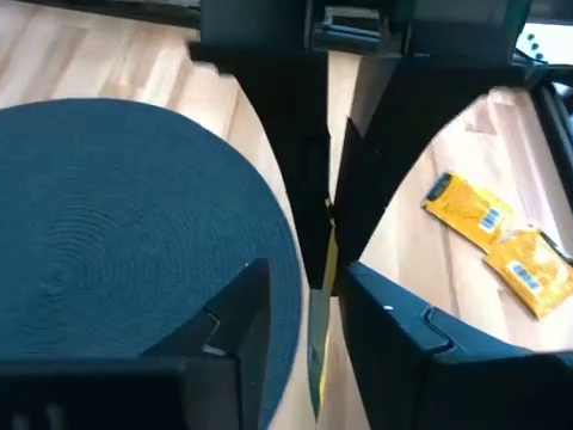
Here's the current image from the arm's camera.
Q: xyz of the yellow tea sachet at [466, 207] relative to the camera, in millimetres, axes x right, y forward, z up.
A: 183, 367, 5
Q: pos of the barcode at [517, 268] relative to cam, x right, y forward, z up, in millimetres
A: 214, 338, -49
